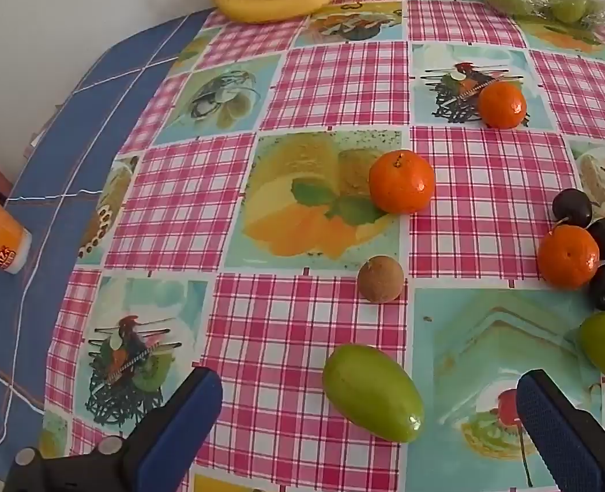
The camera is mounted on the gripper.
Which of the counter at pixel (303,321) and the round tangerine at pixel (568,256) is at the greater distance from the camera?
The counter
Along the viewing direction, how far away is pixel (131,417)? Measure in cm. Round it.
20 centimetres
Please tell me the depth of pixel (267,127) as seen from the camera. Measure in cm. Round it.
28 centimetres
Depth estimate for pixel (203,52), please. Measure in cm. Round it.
39 centimetres
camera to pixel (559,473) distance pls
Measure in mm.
56 millimetres
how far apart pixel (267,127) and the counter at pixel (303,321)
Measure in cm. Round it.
17 centimetres
